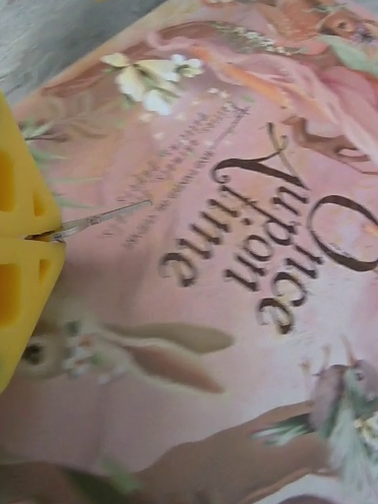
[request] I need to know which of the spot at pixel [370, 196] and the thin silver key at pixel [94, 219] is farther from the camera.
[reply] the spot at pixel [370, 196]
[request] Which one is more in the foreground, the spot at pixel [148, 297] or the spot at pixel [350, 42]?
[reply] the spot at pixel [148, 297]
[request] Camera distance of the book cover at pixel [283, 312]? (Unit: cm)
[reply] 10.5cm
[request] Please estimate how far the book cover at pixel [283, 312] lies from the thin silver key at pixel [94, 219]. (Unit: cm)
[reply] 5.6cm
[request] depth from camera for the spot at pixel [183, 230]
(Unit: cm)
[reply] 11.2cm
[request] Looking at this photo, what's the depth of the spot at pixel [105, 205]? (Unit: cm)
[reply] 11.1cm
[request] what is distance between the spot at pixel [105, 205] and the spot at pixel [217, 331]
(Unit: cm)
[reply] 4.6cm
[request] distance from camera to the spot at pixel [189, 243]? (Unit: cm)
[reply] 11.0cm
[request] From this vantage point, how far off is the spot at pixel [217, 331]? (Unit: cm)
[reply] 10.0cm
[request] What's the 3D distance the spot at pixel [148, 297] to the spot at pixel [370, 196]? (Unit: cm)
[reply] 8.2cm
